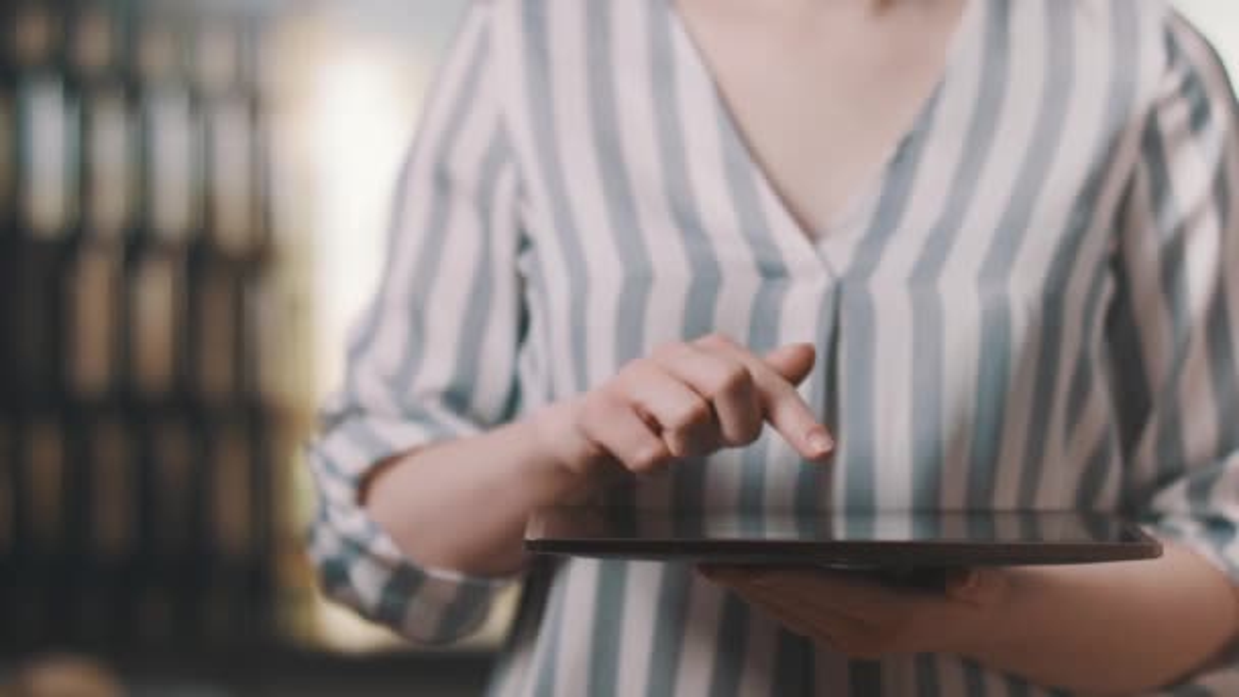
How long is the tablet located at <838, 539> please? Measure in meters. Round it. 0.24 m
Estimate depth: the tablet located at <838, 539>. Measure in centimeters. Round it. 102 cm
